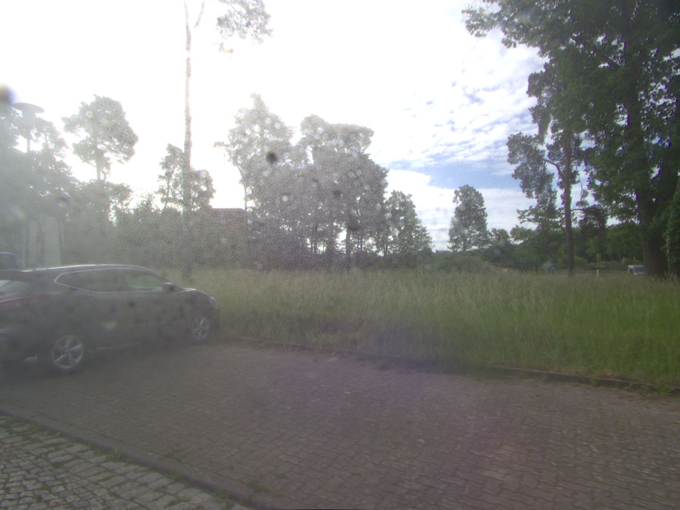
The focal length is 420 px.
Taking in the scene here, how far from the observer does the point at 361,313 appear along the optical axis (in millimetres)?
8977

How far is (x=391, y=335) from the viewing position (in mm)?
7412

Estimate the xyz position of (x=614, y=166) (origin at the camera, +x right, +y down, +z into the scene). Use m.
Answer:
(16.66, -5.18, 26.40)

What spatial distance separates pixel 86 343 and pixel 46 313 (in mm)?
734

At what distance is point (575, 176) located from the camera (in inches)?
1667

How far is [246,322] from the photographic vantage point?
9.01 meters

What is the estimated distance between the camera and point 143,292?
7140 millimetres

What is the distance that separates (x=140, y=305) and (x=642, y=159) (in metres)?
25.5

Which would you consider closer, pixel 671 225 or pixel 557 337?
pixel 557 337

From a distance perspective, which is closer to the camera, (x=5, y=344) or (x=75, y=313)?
(x=5, y=344)

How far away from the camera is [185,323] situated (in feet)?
25.8

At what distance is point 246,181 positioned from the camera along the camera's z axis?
51.0 m

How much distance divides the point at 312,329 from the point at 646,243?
24317 mm

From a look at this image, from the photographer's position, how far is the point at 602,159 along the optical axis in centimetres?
2400

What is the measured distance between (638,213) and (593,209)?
1353cm

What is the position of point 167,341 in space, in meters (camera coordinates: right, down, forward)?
(-3.63, 1.75, 8.53)

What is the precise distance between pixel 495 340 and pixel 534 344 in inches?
25.8

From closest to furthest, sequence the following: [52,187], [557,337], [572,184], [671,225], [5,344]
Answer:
[5,344], [557,337], [671,225], [572,184], [52,187]

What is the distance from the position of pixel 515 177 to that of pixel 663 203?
21409 millimetres

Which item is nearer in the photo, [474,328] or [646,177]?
[474,328]

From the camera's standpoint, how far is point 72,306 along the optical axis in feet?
19.5

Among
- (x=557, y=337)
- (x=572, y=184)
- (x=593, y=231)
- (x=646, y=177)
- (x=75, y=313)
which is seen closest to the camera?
(x=75, y=313)

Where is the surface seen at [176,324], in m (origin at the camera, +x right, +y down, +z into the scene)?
(-3.08, 1.25, 7.66)
